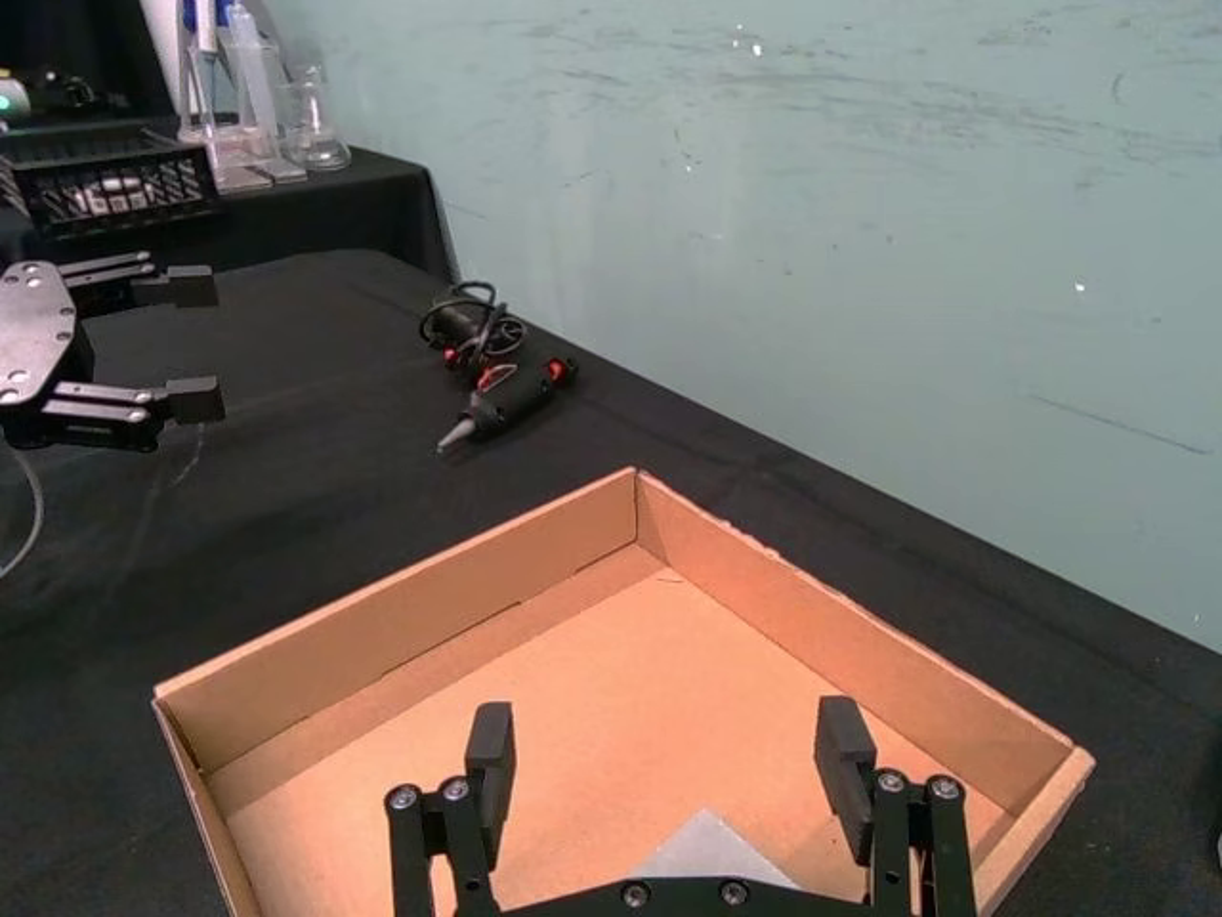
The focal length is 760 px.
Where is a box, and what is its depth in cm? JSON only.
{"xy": [663, 658], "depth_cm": 29.8}
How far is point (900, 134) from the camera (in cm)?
60.1
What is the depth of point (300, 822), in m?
0.240
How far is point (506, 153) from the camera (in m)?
1.059
